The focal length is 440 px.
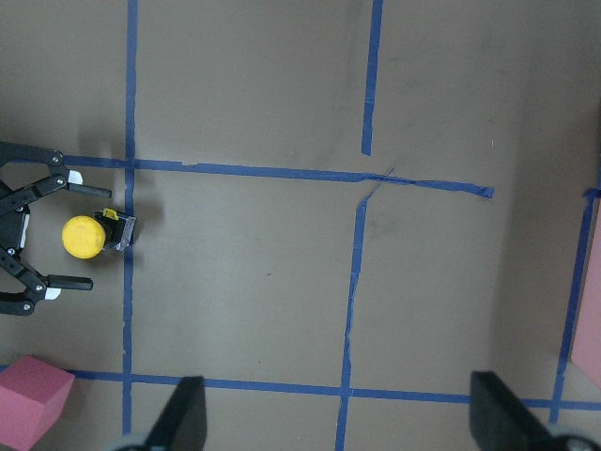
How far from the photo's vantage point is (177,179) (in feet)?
1.484

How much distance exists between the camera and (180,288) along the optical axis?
1.544 ft

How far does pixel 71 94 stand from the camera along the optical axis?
44.0 cm

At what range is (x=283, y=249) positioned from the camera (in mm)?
463

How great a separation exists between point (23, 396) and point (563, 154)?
59.5 centimetres

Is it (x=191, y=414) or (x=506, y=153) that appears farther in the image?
(x=506, y=153)

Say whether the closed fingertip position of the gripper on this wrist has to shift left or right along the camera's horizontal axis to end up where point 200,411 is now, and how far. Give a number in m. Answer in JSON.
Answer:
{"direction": "left", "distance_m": 0.045}

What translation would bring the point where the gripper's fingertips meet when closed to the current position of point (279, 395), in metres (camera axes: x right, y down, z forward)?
(-0.037, 0.131, 0.329)

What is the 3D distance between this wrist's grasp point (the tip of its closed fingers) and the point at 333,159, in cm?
31.6

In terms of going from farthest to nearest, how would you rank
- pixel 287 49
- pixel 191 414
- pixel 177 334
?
pixel 177 334 → pixel 287 49 → pixel 191 414

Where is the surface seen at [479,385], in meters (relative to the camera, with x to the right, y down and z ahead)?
(0.056, 0.050, 0.138)

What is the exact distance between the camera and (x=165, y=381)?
48.7cm

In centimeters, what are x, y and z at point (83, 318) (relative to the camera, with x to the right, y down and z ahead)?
(-23.9, 10.1, 47.7)

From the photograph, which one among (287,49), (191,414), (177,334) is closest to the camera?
(191,414)

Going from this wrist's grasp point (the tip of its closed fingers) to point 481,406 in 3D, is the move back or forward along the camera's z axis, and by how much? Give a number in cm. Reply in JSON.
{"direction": "back", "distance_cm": 2.4}

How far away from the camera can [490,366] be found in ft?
1.585

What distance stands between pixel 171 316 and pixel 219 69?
26.5 centimetres

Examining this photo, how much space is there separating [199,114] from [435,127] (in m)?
0.240

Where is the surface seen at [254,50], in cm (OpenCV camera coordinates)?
(-4.6, -17.5, 43.2)

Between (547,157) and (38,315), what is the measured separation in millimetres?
568

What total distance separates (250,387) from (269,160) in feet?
0.828

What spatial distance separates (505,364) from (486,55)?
0.329m

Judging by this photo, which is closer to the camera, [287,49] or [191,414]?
[191,414]

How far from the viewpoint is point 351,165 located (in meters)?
0.450

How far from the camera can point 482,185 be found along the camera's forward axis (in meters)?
0.452

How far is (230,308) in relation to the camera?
0.474m

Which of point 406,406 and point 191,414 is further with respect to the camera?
point 406,406
